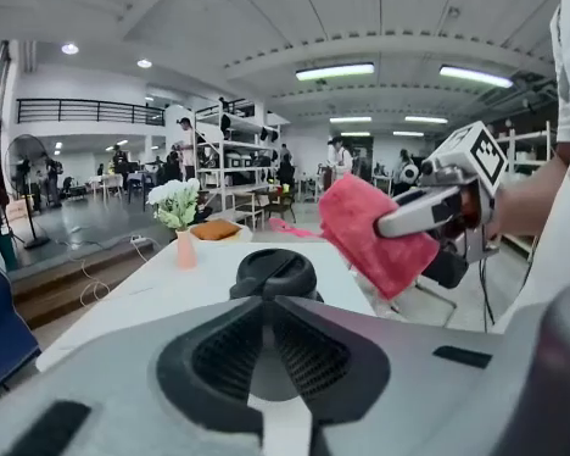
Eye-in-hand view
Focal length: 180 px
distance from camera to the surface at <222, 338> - 7.3 cm
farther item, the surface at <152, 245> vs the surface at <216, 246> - the surface at <152, 245>
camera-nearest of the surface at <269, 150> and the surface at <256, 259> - the surface at <256, 259>
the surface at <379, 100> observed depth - 383.9 cm
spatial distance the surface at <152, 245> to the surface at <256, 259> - 229.8 cm
